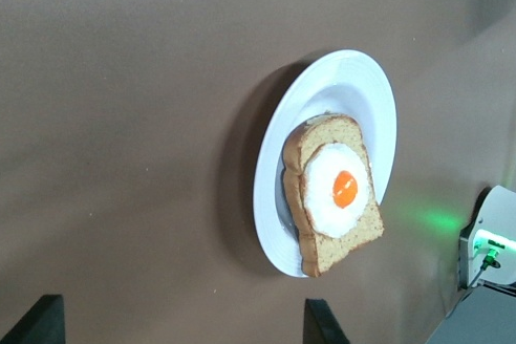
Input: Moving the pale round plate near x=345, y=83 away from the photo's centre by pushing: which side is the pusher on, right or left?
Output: left
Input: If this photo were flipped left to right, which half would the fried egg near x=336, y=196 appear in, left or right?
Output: left
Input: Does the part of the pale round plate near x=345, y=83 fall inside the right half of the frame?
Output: yes
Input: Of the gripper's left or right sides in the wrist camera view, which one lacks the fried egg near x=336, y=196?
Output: left
